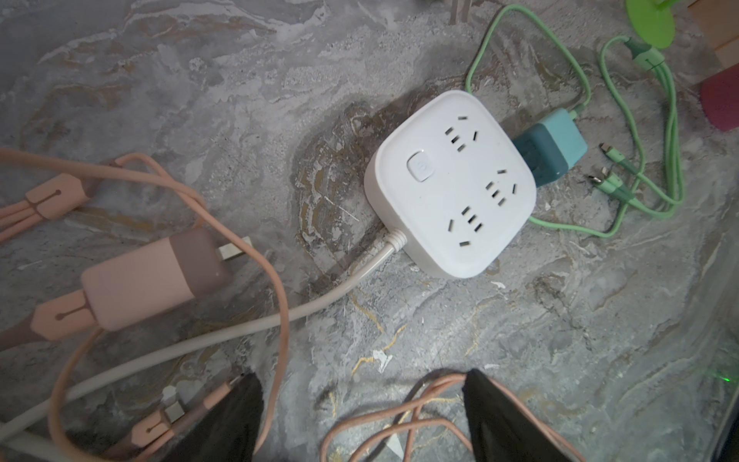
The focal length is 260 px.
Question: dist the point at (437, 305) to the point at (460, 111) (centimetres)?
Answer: A straight line from the point at (437, 305) to the point at (460, 111) would be 12.3 cm long.

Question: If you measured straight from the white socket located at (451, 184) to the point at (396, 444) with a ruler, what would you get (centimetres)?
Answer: The segment joining the white socket located at (451, 184) and the point at (396, 444) has a length of 15.5 cm.

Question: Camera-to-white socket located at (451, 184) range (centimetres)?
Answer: The range from the camera to the white socket located at (451, 184) is 16.1 cm.

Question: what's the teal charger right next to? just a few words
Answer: the white power strip

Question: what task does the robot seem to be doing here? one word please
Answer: plugging

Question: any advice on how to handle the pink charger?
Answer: grip it by its body rather than pulling on the cable.

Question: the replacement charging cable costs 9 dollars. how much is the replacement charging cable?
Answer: the replacement charging cable costs 9 dollars.

